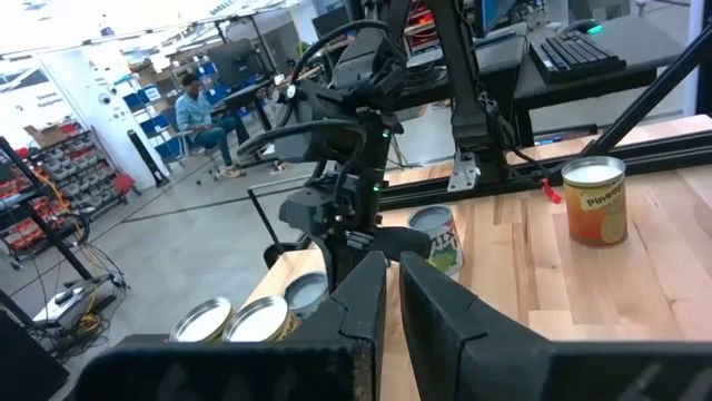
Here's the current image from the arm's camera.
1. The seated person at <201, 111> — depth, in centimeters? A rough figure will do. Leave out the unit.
464
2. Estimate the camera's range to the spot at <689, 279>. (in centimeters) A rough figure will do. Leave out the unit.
39
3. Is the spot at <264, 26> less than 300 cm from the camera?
No.
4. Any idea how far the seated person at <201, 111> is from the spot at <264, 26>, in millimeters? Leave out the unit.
1574
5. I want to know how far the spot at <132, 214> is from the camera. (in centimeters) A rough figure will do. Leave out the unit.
505
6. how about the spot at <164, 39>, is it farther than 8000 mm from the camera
No.
